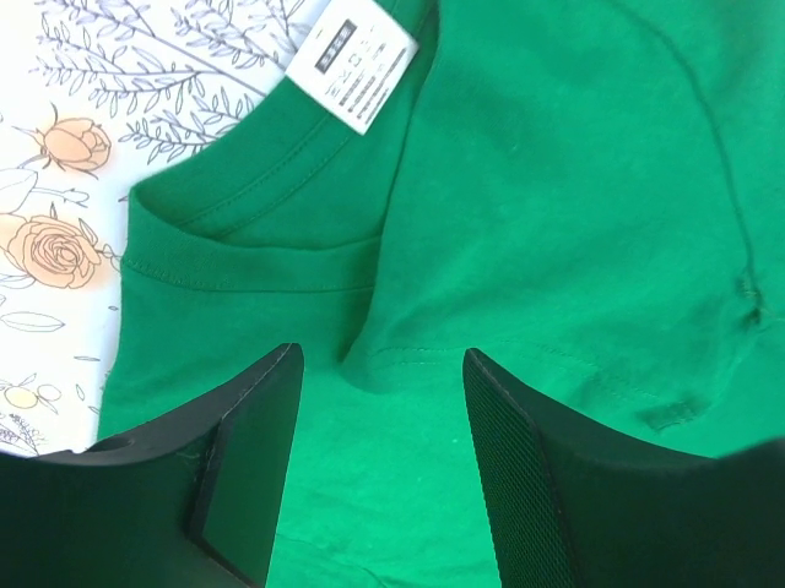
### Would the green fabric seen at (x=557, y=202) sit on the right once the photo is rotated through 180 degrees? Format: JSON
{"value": "no"}

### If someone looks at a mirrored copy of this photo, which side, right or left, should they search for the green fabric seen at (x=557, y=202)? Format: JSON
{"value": "left"}

